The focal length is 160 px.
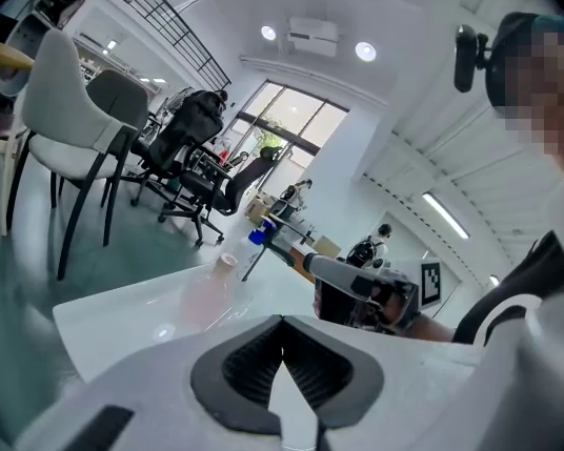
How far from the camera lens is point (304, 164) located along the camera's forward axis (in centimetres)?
466.7

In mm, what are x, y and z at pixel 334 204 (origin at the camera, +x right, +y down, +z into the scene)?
(1365, -563, 4064)

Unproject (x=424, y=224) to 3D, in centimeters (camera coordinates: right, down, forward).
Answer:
(382.9, -8.7, 344.5)

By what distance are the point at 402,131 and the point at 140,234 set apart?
125.96 inches

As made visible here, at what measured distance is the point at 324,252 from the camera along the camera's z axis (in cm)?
400.5

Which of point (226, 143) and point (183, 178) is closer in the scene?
point (183, 178)

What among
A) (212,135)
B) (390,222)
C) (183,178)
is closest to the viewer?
(183,178)

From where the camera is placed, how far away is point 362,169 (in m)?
3.28

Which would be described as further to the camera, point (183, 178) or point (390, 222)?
point (390, 222)

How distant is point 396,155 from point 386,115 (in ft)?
3.39

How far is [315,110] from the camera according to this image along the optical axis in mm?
4630

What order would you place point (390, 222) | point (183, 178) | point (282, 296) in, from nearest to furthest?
point (282, 296), point (183, 178), point (390, 222)

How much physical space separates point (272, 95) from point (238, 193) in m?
5.78

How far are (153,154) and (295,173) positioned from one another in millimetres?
4106

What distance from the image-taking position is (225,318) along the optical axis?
249 mm

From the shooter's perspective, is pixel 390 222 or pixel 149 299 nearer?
pixel 149 299

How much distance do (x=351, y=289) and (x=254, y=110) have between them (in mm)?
6613

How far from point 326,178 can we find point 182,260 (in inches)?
156.07

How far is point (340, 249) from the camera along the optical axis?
3.93 meters

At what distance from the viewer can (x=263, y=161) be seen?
149.7cm

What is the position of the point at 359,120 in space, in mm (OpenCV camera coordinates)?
(2229, -3088, 3938)

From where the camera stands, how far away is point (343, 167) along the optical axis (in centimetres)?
402.8

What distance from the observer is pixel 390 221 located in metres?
3.76
